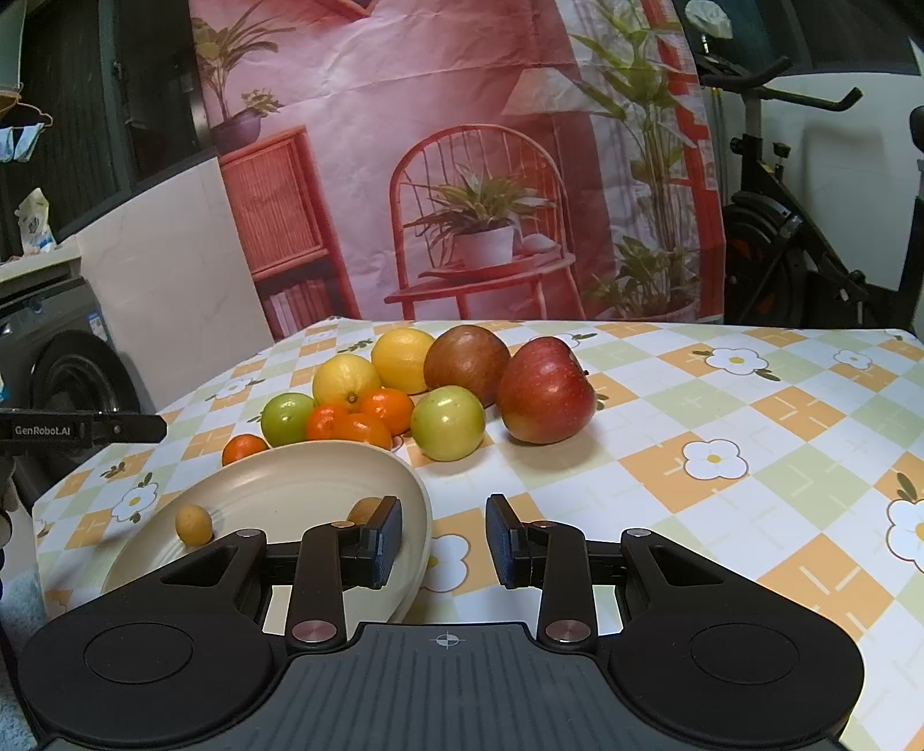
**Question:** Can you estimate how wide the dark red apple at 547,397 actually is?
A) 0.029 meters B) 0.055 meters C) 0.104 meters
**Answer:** B

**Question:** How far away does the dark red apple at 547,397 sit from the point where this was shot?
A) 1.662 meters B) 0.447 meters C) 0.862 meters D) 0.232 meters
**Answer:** D

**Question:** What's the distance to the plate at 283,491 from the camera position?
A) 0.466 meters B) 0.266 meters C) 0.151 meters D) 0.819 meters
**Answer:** B

